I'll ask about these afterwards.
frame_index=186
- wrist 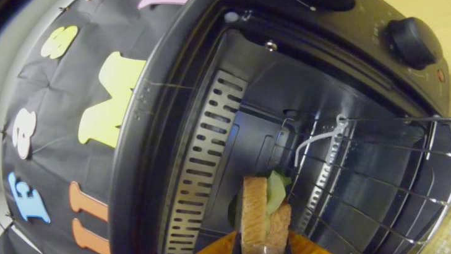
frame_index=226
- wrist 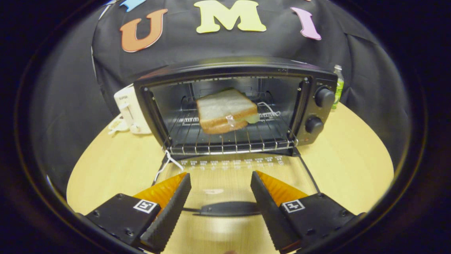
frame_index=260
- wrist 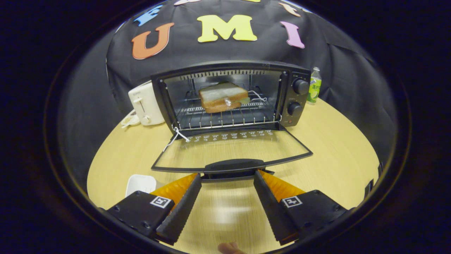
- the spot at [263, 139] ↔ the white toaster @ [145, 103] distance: 37.3 centimetres
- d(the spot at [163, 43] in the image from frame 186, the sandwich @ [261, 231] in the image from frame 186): 12.1 centimetres
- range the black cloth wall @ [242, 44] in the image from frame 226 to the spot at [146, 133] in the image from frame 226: 57.4 centimetres
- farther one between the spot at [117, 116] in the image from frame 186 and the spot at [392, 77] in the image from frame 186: the spot at [117, 116] in the image from frame 186
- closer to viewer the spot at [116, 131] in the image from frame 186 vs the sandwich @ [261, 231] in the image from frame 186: the sandwich @ [261, 231] in the image from frame 186
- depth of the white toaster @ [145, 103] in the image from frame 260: 28.4 centimetres
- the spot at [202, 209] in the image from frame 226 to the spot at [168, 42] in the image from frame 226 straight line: 72.0 centimetres
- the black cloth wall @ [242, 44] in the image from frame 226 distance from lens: 48.2 centimetres
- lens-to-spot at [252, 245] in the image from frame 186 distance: 9.6 centimetres
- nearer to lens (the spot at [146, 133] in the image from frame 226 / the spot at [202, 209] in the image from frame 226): the spot at [202, 209] in the image from frame 226
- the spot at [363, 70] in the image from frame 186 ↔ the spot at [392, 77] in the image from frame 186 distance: 1.8 centimetres
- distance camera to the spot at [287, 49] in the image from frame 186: 8.4 centimetres
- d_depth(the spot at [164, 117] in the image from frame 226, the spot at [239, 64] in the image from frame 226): 7.7 centimetres
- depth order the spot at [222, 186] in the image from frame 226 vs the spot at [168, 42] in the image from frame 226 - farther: the spot at [168, 42] in the image from frame 226
